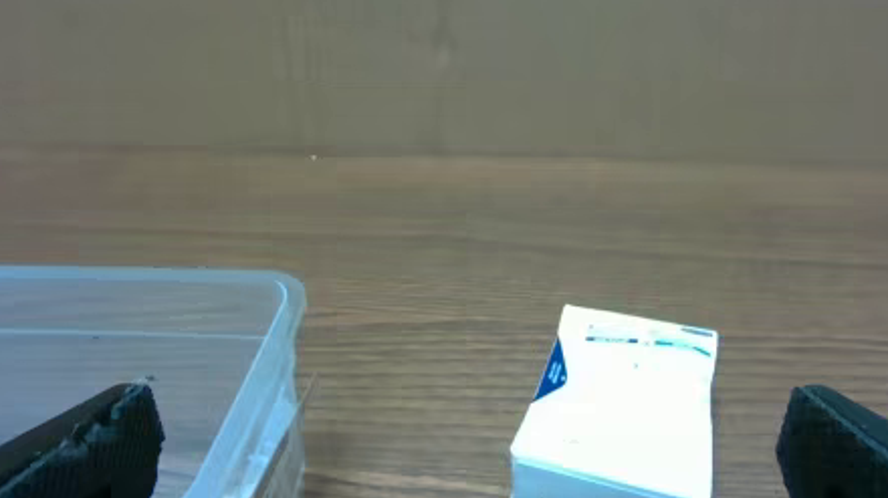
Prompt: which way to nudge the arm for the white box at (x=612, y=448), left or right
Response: Right

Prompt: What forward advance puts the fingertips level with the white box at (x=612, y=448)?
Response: 131 millimetres

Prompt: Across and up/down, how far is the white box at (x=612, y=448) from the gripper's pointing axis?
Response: Right by 63 millimetres and down by 144 millimetres

